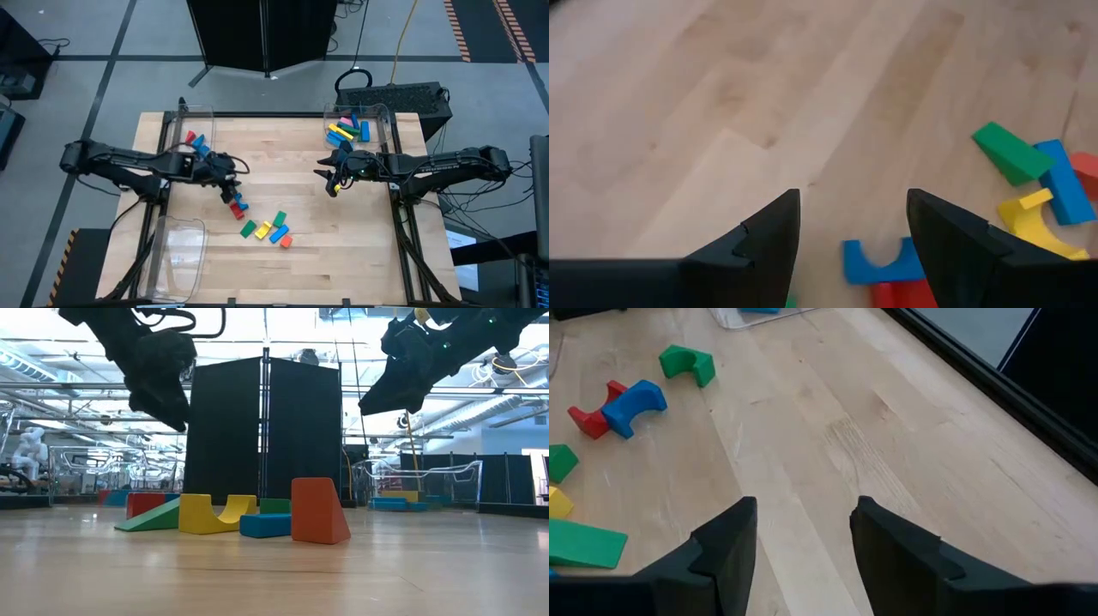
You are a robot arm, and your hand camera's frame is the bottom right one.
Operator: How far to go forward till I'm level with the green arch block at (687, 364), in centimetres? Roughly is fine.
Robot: 33 cm
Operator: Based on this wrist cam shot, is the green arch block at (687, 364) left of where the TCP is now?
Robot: Yes
